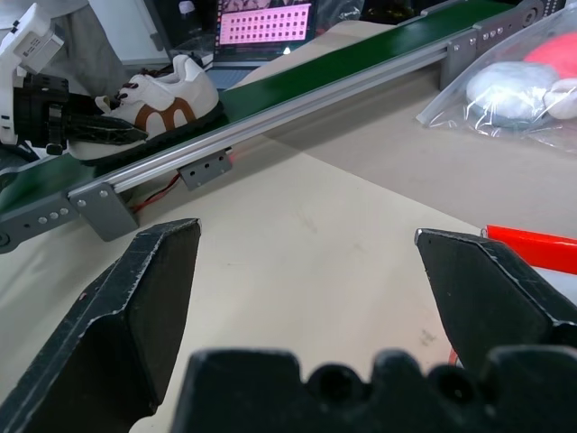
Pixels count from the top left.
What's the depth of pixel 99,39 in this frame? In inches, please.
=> approximately 42.9 in
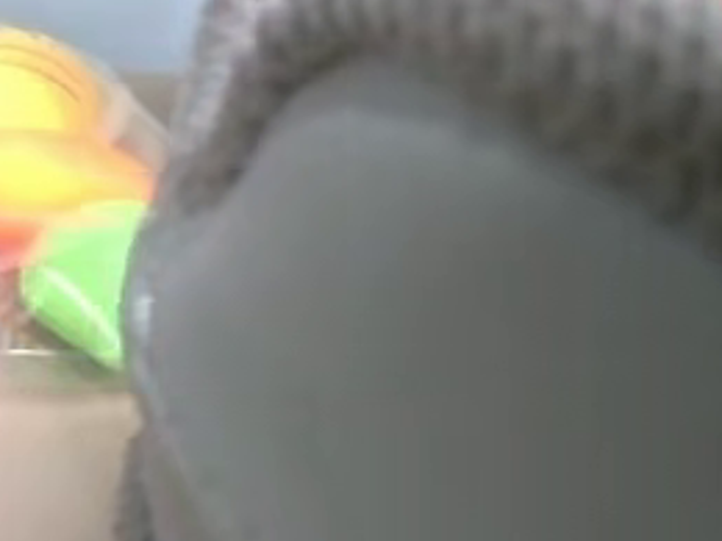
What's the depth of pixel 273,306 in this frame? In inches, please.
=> approximately 2.5 in
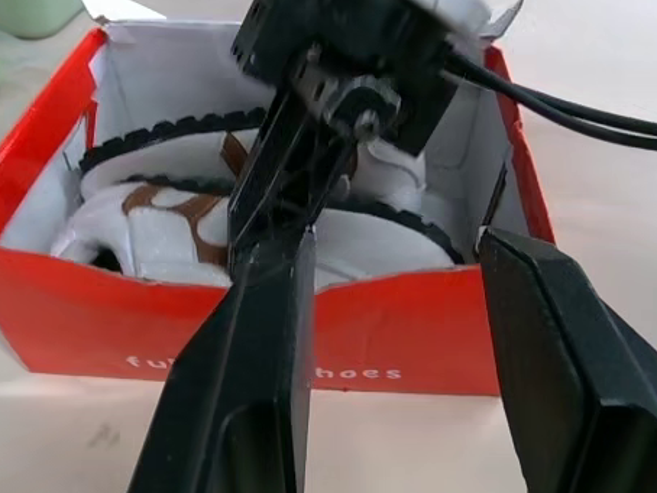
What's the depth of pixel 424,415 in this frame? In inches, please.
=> approximately 8.8 in
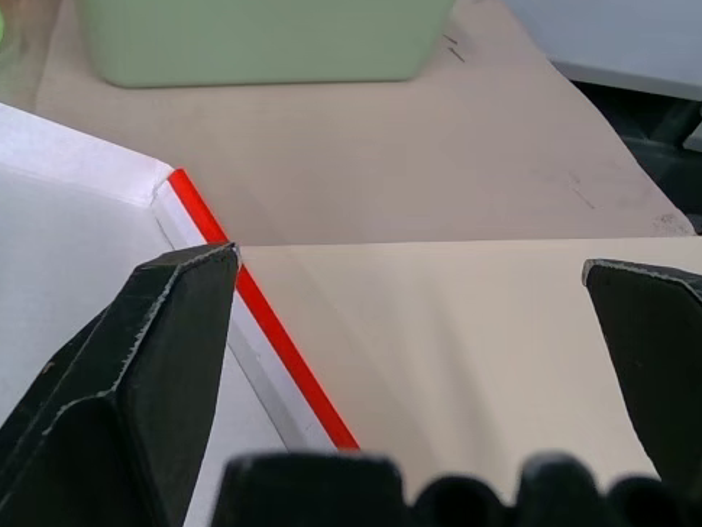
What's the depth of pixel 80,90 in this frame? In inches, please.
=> approximately 13.2 in
